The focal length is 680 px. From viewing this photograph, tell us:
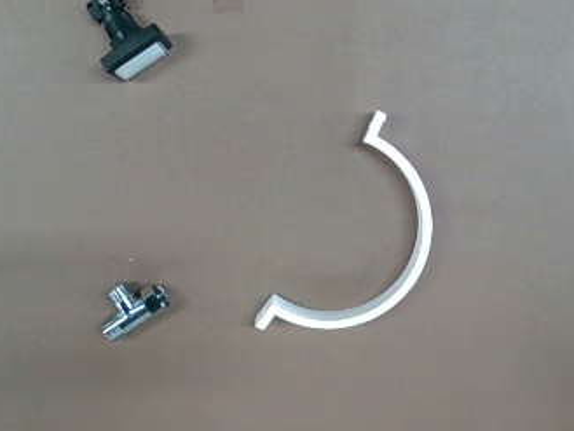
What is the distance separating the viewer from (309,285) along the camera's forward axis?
1.800ft

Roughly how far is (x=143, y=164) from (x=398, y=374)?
269 millimetres

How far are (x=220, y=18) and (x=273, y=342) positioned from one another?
0.260 metres

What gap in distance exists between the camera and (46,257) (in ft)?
1.801

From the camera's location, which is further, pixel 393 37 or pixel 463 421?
pixel 463 421

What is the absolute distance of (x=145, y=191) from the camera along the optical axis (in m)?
0.542

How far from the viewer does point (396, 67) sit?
0.529m

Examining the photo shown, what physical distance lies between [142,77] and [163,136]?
48 millimetres

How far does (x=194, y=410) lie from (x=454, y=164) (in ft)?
0.965

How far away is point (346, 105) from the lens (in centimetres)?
53.2

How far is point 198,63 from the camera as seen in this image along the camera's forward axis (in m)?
0.530

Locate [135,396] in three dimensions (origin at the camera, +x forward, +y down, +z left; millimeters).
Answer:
(562, 154, 129)

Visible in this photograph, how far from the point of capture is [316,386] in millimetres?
559

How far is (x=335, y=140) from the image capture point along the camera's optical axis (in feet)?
1.757

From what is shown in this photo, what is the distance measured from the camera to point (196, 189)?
541 mm

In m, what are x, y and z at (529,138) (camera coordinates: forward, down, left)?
(0.534, -0.059, -0.189)

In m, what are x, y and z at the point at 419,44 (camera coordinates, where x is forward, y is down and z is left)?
(0.527, -0.130, -0.101)

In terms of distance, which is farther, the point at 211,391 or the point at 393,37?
the point at 211,391

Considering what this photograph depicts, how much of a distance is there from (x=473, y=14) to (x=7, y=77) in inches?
14.30

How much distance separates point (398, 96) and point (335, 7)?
83mm
